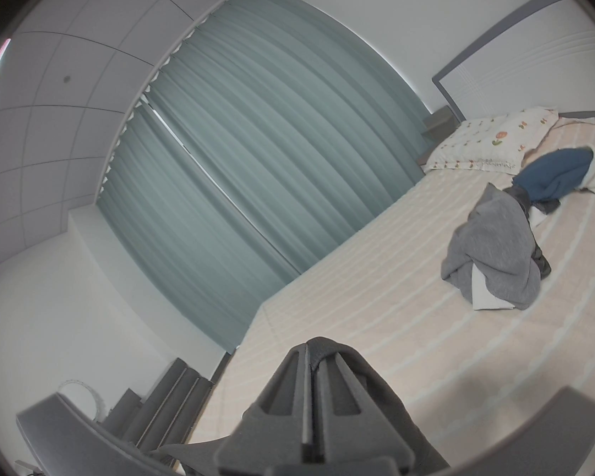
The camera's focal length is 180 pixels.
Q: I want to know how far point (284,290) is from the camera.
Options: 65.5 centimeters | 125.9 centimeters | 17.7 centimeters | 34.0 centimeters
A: 125.9 centimeters
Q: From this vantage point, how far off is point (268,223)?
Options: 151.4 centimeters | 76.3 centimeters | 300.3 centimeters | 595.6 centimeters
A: 151.4 centimeters
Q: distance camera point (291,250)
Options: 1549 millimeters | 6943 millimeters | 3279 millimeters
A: 1549 millimeters
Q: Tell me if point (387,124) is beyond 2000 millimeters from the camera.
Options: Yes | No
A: No
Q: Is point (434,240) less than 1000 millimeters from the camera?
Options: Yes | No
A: Yes
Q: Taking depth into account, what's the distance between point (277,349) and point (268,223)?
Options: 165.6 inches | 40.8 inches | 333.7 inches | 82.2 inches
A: 40.8 inches
